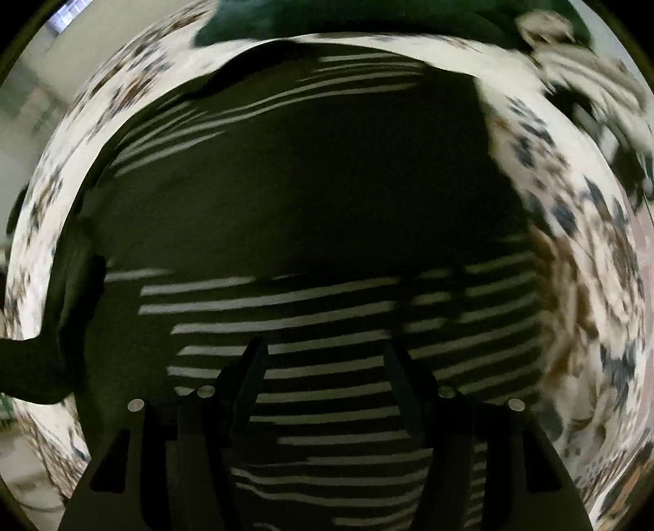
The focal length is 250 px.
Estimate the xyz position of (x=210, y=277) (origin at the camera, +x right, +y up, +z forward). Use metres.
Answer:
(-0.070, 0.000, 0.139)

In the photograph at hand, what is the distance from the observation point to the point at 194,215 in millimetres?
145

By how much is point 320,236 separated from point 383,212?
1.48 inches

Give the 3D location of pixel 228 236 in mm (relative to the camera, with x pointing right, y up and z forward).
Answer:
(-59, 25, 141)

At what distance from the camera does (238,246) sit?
14.0 cm

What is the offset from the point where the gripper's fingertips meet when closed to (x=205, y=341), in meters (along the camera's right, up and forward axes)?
(-0.072, 0.000, 0.002)

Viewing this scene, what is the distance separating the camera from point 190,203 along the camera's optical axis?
0.147 m

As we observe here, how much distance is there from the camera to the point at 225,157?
0.489ft

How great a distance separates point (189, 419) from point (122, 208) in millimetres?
193

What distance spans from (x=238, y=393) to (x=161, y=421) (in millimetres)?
32

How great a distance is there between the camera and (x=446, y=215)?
130mm

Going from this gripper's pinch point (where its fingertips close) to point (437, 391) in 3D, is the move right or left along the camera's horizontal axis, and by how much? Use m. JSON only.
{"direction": "right", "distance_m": 0.038}

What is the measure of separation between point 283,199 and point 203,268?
0.211 feet

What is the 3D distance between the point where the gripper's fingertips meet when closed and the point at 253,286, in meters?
0.053

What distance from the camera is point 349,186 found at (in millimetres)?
138

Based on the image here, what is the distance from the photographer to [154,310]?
0.138 meters

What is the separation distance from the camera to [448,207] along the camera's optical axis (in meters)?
0.130

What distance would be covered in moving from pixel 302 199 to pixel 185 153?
10.9cm

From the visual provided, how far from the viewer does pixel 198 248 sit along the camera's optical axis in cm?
14.2

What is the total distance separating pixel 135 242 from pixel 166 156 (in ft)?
0.245

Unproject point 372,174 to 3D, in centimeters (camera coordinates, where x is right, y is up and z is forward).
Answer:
(2.7, 6.1, 13.7)
